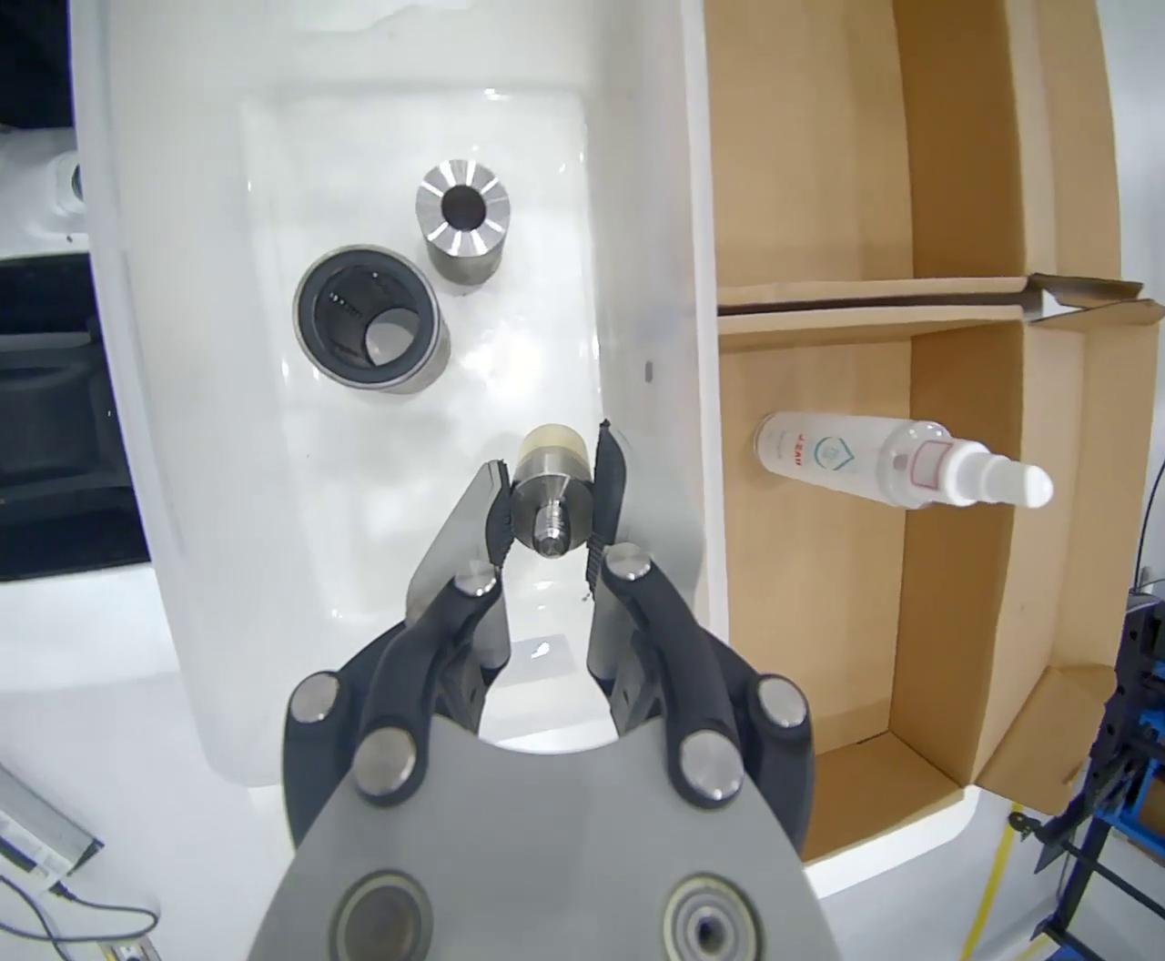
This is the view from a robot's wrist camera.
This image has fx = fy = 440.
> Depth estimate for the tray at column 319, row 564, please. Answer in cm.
23.3 centimetres.
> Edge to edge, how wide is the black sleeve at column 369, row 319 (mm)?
53 millimetres.
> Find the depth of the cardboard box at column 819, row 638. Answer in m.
0.304 metres.
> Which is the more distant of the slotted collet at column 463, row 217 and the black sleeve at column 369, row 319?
The black sleeve.
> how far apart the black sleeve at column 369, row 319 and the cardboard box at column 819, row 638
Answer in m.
0.353 metres.
